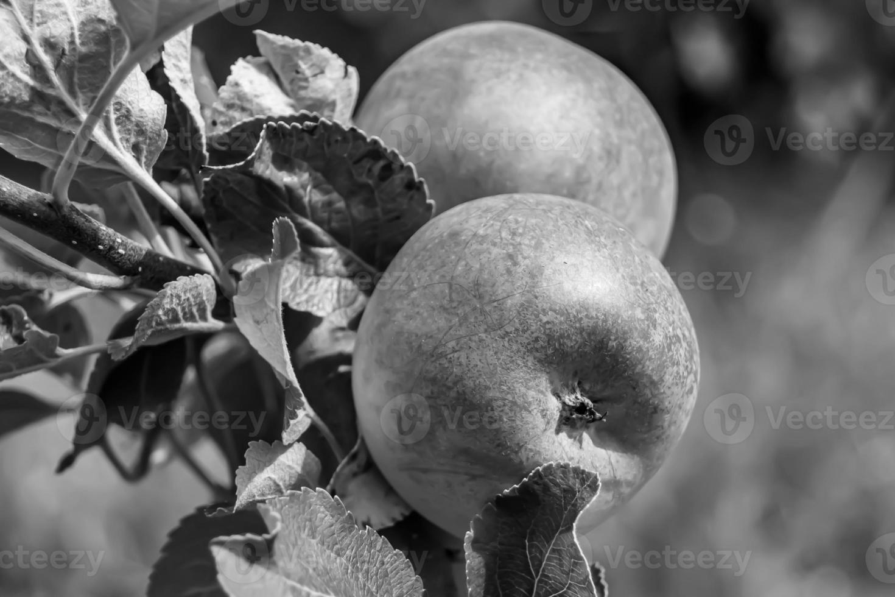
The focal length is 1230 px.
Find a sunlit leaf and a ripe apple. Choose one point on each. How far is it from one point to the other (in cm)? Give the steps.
Sunlit leaf: at (175, 314), depth ≈ 26.3 cm
Ripe apple: at (521, 356), depth ≈ 26.2 cm
Offset in the image plane ≈ 7.5 cm
Depth offset = 26.3 − 26.2 = 0.1 cm
Distance = √(offset in the image plane² + depth offset²) = √(7.5² + 0.1²) = 7.5 cm
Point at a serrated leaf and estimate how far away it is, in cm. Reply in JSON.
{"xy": [270, 326], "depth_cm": 26.3}
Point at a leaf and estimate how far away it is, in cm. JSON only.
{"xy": [319, 194], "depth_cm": 29.2}
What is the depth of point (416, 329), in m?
0.268
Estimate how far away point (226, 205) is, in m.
0.284
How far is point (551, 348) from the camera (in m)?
0.264
